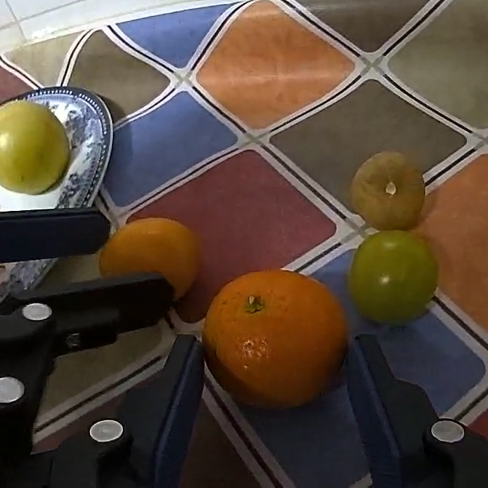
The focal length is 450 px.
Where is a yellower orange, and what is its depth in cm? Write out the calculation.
Pixel: (150, 256)
Edge pixels: (109, 239), (200, 267)
Size in the image = sqrt((200 - 109)^2 + (267 - 239)^2) = 95 px
Physical size: about 3.4 cm
Distance = focal length * physical size / size in the image = 450 * 3.4 / 95 = 16.1 cm
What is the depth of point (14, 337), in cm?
8.6
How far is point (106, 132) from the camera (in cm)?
22.5
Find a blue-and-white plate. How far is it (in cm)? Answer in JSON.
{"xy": [102, 132], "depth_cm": 22.6}
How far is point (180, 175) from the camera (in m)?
0.208
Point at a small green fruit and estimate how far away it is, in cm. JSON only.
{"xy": [393, 277], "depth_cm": 12.9}
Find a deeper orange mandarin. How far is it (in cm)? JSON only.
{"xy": [275, 336], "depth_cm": 11.1}
